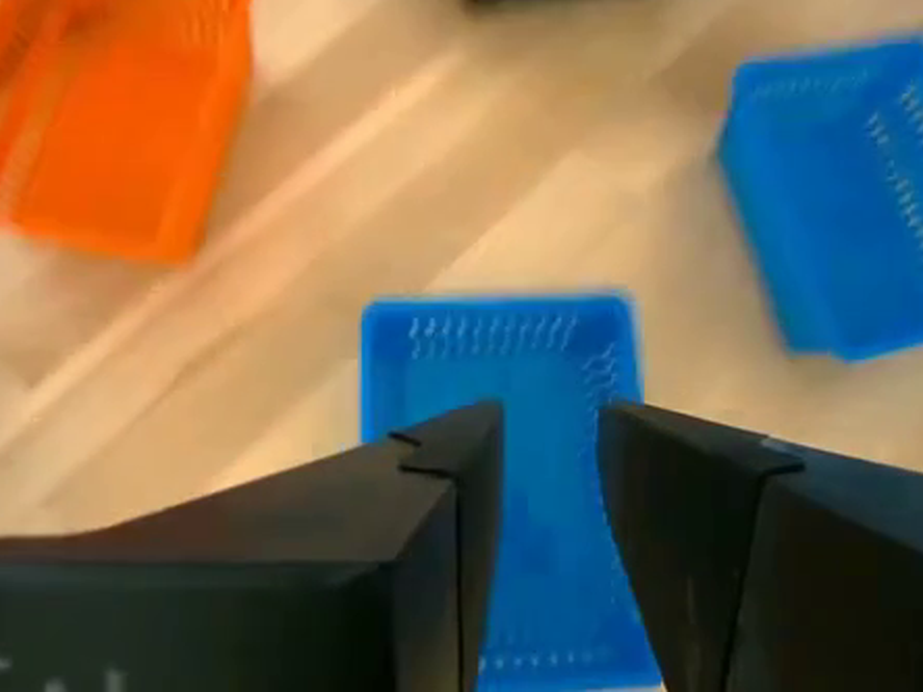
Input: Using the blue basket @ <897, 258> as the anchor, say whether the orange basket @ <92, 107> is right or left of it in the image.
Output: left
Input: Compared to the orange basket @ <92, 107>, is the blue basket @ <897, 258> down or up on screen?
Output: down
